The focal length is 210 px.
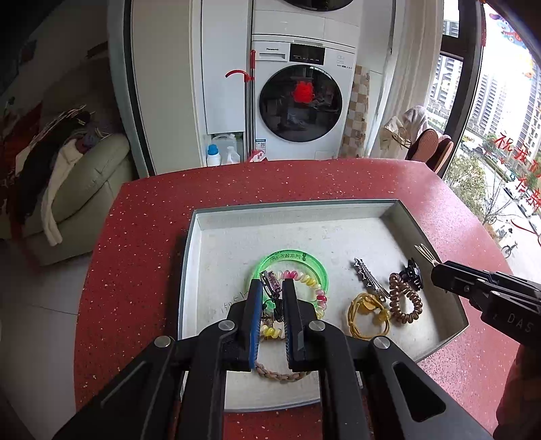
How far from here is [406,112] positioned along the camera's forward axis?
0.78 meters

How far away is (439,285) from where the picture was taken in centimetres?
12.7

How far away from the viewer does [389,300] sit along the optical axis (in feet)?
0.66

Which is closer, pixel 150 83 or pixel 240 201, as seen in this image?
pixel 240 201

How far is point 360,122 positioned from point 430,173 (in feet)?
3.23

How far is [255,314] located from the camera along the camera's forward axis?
0.289 feet

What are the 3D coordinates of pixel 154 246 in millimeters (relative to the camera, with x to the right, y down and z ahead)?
(-157, 20, 245)

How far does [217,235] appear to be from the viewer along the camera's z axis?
256 millimetres

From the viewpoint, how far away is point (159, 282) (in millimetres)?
211

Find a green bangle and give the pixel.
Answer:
(304, 259)

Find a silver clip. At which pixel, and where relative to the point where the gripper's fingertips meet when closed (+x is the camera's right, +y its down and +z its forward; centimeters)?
[369, 276], offset (11.0, 1.6, 8.5)

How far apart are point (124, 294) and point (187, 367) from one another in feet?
0.64

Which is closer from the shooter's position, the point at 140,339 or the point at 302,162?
the point at 140,339

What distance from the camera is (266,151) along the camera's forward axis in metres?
1.25

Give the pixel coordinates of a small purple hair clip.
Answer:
(271, 284)

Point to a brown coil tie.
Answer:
(406, 301)

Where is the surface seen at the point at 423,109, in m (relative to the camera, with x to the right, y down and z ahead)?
(0.762, -0.616, 0.713)

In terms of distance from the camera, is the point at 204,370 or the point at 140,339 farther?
the point at 140,339

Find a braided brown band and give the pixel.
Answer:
(279, 376)

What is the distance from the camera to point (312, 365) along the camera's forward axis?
66mm

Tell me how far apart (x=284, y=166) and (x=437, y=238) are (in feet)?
1.02

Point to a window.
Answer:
(507, 118)

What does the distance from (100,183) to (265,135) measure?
0.94 metres
